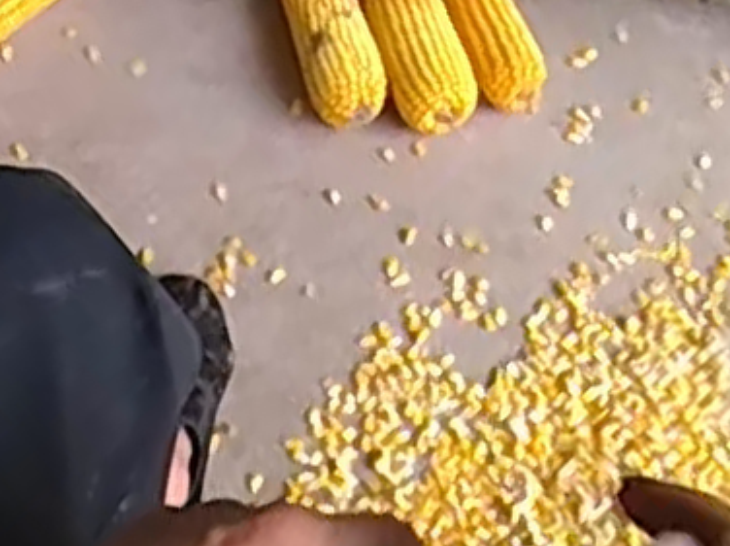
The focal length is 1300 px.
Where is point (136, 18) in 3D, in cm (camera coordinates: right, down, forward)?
(-19.5, -21.8, 109.6)

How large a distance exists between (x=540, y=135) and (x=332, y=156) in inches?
6.58

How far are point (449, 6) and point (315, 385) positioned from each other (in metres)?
0.326

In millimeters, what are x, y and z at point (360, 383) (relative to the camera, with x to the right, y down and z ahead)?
(-4, 80, 947)

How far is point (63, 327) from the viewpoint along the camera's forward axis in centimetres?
46.1

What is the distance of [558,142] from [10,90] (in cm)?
45.2

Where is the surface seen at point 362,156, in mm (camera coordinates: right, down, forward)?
(-2, -93, 1035)

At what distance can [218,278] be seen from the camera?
3.218ft

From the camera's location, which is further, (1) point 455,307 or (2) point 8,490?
(1) point 455,307

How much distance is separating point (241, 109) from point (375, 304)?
0.664 feet

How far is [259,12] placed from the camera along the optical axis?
3.570 feet

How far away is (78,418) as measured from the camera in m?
0.469

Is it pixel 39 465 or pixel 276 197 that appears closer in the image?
pixel 39 465

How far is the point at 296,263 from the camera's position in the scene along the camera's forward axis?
0.994m

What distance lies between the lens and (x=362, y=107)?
1026 mm

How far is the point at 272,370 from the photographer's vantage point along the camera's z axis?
3.106 ft

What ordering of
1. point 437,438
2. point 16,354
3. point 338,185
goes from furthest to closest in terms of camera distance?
1. point 338,185
2. point 437,438
3. point 16,354

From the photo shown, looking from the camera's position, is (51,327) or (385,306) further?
(385,306)

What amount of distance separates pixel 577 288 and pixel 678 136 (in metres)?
0.162

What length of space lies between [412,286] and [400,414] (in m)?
0.107

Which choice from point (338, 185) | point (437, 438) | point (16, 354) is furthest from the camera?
point (338, 185)

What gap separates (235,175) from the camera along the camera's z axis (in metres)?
1.025

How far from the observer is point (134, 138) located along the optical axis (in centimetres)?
104.4
